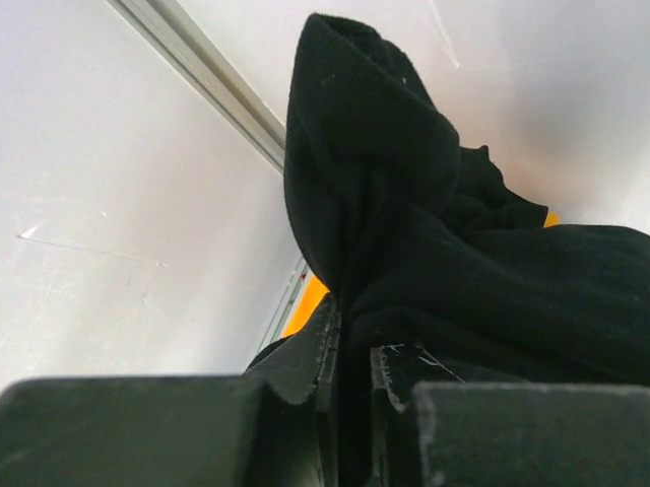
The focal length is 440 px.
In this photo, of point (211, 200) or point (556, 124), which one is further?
point (211, 200)

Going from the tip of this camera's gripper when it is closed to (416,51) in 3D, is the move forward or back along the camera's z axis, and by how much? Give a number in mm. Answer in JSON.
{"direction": "forward", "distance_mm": 133}

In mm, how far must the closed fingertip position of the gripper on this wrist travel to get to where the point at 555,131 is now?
229

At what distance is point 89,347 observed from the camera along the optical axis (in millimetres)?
396

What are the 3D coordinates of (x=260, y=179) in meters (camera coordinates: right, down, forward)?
(-0.072, -0.074, 0.509)

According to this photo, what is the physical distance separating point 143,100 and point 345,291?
12.89 inches

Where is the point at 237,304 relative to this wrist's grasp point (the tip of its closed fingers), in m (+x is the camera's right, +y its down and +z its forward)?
(-0.113, 0.053, 0.379)

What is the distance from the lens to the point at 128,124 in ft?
1.224

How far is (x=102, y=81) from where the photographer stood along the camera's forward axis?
0.348 m

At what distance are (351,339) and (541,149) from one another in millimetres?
283

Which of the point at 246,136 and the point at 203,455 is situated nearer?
the point at 203,455

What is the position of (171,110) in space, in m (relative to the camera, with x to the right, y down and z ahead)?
(-0.135, -0.118, 0.398)

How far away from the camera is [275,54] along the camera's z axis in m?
0.360

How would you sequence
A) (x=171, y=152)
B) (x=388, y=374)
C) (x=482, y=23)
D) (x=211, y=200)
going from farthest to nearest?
(x=211, y=200) → (x=171, y=152) → (x=482, y=23) → (x=388, y=374)

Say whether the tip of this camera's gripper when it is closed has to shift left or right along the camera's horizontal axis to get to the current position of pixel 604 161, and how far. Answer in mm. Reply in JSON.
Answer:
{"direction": "right", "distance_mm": 191}

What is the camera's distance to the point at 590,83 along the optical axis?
239mm

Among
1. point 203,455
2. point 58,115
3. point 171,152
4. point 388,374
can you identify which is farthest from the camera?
point 171,152

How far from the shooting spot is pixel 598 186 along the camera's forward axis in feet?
1.068

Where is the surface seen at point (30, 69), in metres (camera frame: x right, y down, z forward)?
(-0.198, -0.118, 0.311)

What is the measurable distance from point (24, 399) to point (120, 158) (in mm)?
378

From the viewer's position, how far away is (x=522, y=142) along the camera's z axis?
319 mm

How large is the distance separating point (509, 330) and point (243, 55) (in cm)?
35.0

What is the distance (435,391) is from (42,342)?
410 mm

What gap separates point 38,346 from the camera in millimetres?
361

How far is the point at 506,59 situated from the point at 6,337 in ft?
1.309

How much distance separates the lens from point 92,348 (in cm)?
39.8

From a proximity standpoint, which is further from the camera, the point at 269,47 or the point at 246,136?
the point at 246,136
